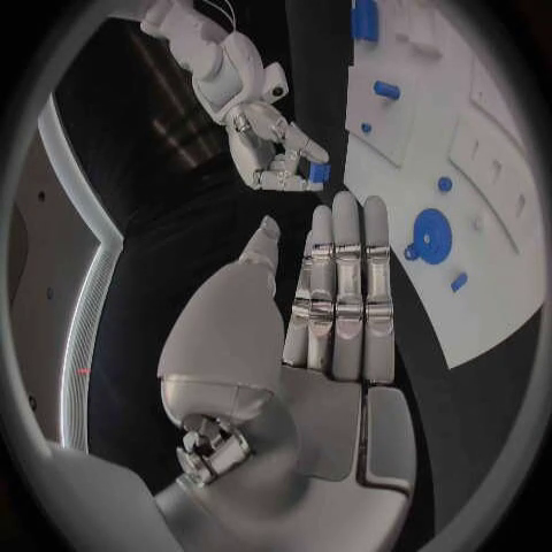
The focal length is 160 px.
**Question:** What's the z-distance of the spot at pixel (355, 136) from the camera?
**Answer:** The spot at pixel (355, 136) sits about 238 millimetres away.

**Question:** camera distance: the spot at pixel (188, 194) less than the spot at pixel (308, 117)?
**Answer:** no

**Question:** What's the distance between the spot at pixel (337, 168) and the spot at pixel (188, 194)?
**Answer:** Roughly 1474 millimetres in a straight line.

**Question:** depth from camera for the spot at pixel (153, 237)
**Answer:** Roughly 1089 millimetres.

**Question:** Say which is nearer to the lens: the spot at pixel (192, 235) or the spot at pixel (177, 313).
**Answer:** Pretty sure it's the spot at pixel (177, 313).

